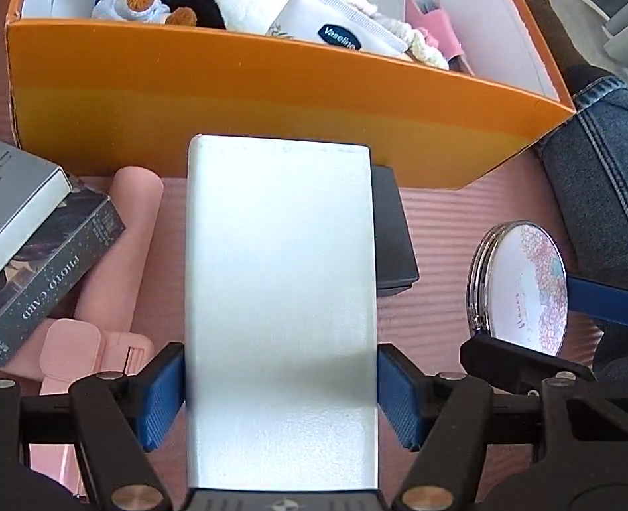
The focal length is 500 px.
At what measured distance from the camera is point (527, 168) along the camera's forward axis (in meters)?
0.41

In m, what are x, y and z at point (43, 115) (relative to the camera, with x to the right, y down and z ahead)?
(-0.115, -0.060, 0.184)

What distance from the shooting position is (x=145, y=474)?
6.6cm

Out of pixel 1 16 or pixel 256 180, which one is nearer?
pixel 256 180

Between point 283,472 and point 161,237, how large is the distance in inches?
6.18

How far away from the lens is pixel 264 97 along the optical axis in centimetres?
20.7

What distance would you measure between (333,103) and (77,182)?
12.2cm

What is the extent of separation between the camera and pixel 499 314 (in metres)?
0.19

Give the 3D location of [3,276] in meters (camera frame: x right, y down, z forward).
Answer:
(-0.126, 0.010, 0.174)

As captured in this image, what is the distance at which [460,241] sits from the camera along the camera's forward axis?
0.34 metres

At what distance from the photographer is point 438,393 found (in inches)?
4.24

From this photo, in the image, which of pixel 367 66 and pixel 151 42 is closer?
pixel 151 42

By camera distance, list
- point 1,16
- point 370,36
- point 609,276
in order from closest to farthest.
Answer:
point 370,36, point 1,16, point 609,276

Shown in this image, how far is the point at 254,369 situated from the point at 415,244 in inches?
8.30

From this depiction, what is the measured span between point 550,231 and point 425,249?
14.8 centimetres

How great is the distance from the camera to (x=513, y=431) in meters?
0.10

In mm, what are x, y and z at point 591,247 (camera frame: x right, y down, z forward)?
(220, -4, 348)

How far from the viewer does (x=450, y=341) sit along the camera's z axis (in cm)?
31.5

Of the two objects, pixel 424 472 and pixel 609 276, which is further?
pixel 609 276

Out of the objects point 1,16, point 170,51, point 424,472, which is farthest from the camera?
point 1,16

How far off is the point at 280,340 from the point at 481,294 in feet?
0.29

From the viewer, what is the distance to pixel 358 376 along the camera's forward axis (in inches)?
5.61

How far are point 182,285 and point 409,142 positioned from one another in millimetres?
147
